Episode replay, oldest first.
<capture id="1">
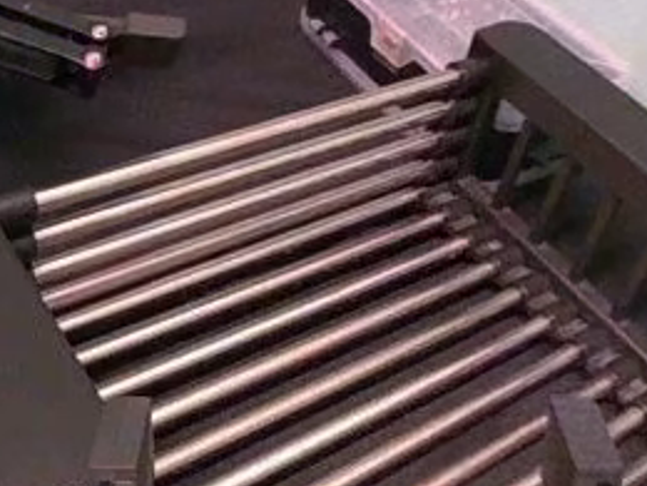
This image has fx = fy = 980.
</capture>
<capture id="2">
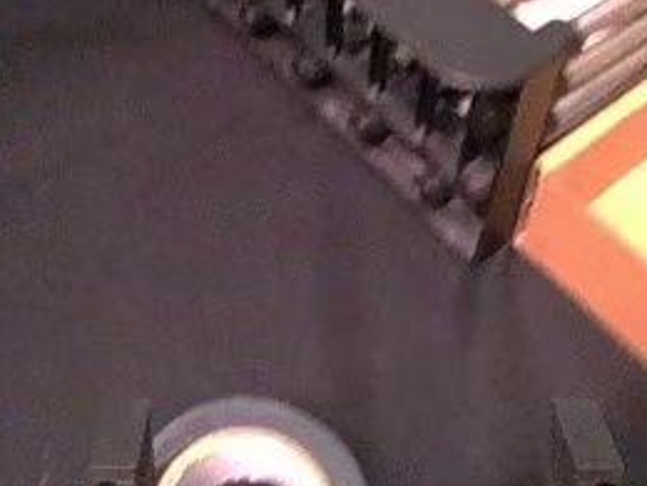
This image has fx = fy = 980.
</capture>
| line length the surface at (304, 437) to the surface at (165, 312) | 6.5 centimeters |
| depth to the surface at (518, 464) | 26.3 centimeters |
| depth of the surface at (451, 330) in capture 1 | 38.1 centimeters |
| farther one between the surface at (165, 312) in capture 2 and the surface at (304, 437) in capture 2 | The surface at (165, 312) in capture 2 |
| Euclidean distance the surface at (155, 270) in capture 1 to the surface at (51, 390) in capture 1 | 12.5 centimeters |
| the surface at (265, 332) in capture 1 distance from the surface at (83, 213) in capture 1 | 8.6 centimeters |
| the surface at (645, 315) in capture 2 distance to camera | 27.4 centimeters |
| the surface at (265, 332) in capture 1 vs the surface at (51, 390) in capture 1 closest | The surface at (51, 390) in capture 1 |
